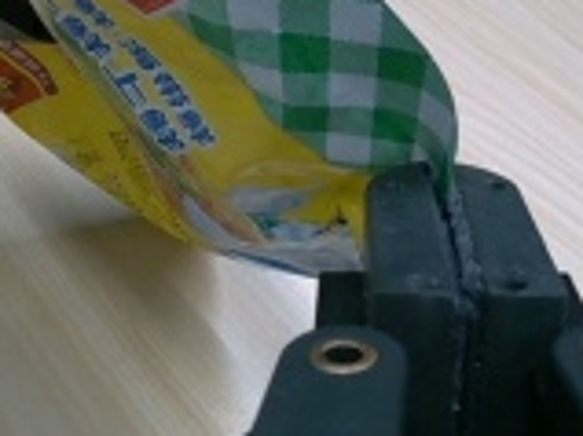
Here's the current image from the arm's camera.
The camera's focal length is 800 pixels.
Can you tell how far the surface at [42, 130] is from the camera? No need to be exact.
Around 8 inches
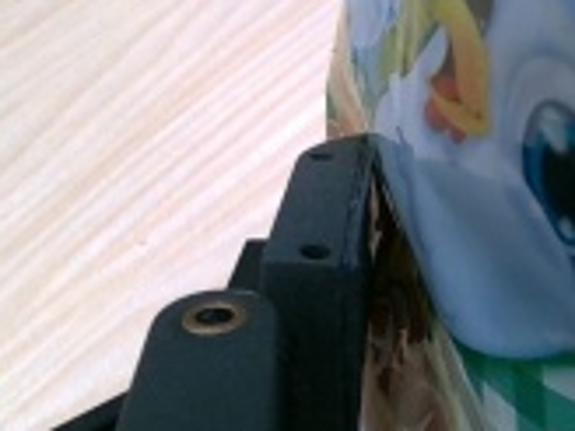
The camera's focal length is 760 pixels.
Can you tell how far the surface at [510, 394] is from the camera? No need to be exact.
Around 3 inches
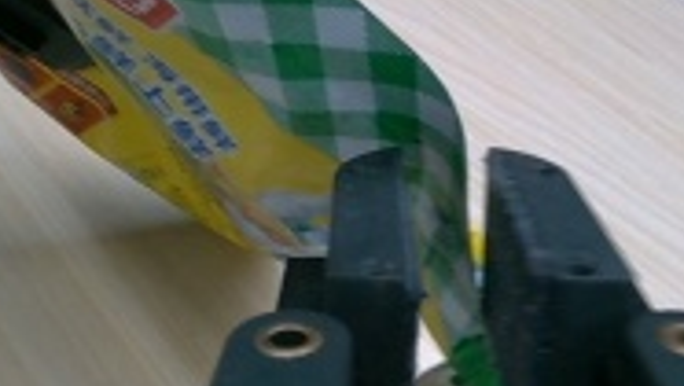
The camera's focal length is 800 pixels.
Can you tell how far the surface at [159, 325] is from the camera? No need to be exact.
Around 10 inches
